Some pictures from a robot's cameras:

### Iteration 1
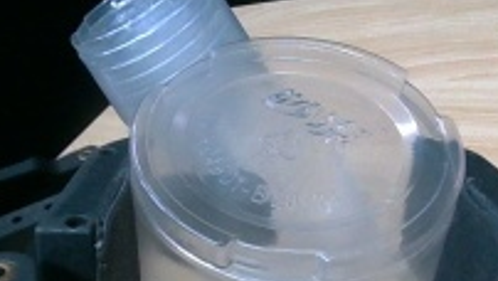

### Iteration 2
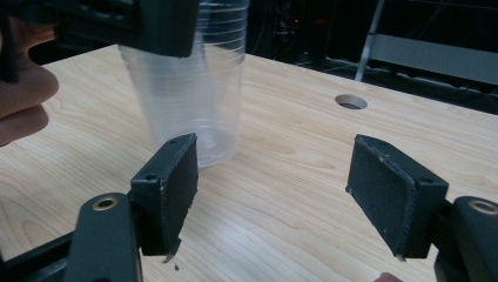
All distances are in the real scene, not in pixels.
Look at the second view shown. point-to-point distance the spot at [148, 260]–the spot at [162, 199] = 163 mm
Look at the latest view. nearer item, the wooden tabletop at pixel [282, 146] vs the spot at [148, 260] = the spot at [148, 260]
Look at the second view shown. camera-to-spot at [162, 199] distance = 69 mm
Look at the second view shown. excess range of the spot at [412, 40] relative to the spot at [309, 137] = 1048 mm
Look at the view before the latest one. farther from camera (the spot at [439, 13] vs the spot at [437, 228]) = the spot at [439, 13]
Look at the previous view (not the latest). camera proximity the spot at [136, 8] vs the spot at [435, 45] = the spot at [136, 8]
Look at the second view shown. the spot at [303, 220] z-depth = 232 mm
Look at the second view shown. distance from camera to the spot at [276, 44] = 1768 mm
